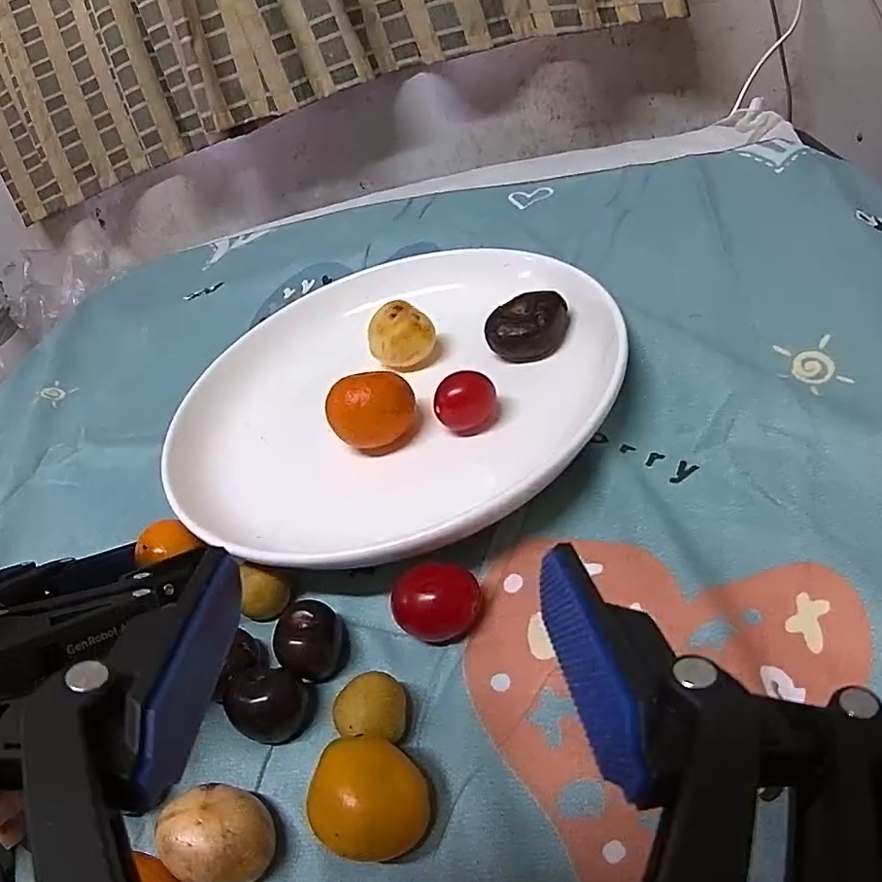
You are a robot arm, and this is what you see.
Input: Is the white plate @ (258, 478) farther from the right or left edge of the photo?
Output: right
Input: If the items were listed from top to bottom as they appear in the image, would the yellow fruit @ (366, 798) come before the orange @ (372, 408)?
Output: no
Input: Cropping away the half of the image without the part of the white plate @ (258, 478), which half would be kept, right or left?
Output: left
